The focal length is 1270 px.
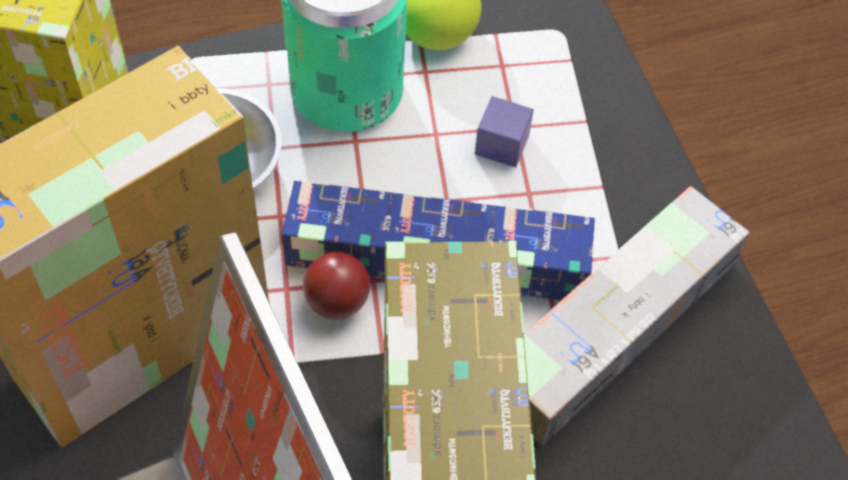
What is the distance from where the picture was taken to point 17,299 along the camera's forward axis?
2.061ft

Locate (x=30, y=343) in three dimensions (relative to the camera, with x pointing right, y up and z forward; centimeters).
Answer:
(-20.6, -5.4, 66.3)

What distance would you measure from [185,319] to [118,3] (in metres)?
1.323

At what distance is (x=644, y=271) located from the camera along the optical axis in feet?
2.618

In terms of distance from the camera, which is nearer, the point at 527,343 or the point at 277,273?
the point at 527,343

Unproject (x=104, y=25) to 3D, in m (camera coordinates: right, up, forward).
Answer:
(-0.193, 0.130, 0.769)

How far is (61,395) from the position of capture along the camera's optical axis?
0.721 meters

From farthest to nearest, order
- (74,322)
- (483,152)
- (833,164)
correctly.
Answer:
(833,164) → (483,152) → (74,322)

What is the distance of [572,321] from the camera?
77.7 cm

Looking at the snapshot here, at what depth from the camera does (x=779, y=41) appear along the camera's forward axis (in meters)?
1.970

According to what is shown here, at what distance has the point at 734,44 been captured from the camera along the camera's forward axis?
196.3 cm

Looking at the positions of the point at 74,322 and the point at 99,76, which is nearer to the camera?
the point at 74,322

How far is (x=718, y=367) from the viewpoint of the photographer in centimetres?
81.0

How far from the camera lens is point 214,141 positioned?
0.645 meters

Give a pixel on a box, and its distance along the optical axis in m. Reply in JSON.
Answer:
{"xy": [418, 218], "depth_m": 0.814}

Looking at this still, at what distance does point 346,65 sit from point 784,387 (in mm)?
349

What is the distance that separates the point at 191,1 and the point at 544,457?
54.00 inches

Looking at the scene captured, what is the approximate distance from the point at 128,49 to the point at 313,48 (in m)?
1.171
